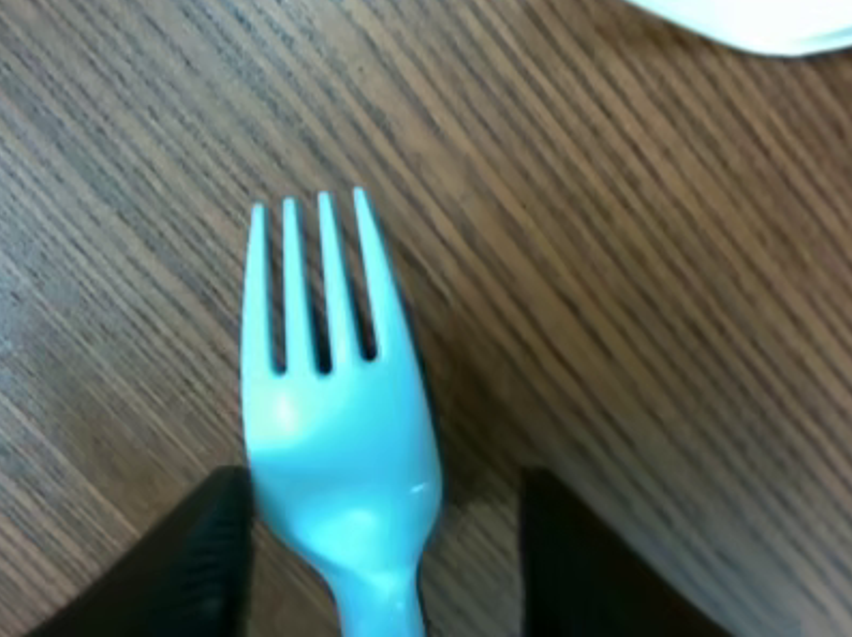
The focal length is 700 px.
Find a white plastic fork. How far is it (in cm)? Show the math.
Location: (338, 421)
Edge pixels: (245, 438), (426, 404)
Apparent span = √((426 - 245)² + (438 - 404)²) = 184 px
Physical span ≈ 2.6 cm
Depth = focal length · physical span / apparent span = 700 · 2.6 / 184 = 9.9 cm
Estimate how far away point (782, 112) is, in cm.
9.7
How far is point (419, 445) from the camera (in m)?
0.096
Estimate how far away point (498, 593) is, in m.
0.106
